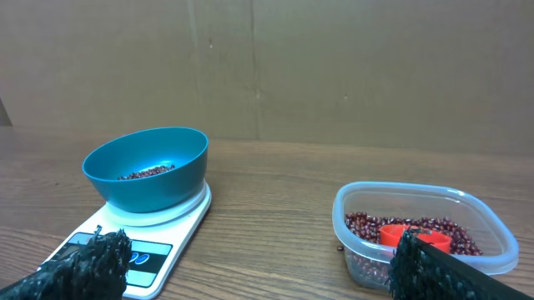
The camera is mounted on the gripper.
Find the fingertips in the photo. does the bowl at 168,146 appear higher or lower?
higher
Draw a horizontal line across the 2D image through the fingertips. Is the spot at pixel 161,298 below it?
yes
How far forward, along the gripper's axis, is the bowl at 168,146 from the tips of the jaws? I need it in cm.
34.9 cm
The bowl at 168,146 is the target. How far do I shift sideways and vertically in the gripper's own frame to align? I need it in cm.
16.7 cm to the left and 11.7 cm down
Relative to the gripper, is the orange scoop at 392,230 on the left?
no
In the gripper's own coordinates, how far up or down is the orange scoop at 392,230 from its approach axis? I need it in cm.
13.5 cm down
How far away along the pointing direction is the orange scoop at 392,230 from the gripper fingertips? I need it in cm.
16.3 cm
